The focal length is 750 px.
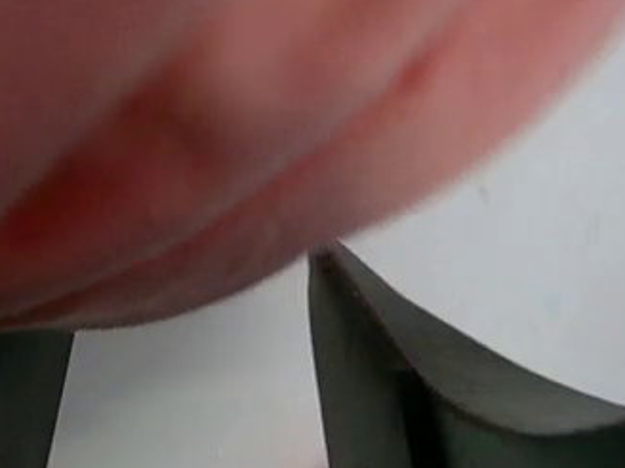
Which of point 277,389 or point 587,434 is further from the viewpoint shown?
point 277,389

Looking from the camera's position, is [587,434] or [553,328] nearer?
[587,434]

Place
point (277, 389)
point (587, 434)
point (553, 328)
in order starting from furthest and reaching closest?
point (553, 328), point (277, 389), point (587, 434)

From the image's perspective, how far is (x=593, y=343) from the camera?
340 millimetres

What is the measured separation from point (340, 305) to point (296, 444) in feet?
0.40

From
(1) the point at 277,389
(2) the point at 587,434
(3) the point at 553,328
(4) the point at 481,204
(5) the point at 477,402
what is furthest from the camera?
(3) the point at 553,328

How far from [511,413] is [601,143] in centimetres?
22.0

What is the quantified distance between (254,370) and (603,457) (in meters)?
0.16

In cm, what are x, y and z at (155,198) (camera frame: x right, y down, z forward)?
(-1.8, -0.4, 8.3)

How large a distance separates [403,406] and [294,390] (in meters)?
0.14

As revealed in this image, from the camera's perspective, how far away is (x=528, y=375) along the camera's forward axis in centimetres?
8.8

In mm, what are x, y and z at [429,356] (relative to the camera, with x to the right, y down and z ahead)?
(13, 14, 90)

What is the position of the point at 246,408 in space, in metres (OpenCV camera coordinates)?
(-0.018, 0.047, 0.206)

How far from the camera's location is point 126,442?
181mm

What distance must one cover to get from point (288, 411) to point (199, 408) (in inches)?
1.35

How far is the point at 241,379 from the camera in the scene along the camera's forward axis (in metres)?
0.20

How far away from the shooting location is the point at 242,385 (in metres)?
0.20

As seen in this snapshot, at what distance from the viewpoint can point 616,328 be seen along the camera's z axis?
349 millimetres

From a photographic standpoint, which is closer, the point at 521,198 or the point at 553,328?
the point at 521,198

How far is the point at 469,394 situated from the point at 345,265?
0.05 metres

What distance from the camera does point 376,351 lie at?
3.67 inches

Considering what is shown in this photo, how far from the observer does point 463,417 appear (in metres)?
0.07

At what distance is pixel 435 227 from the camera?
0.23 meters
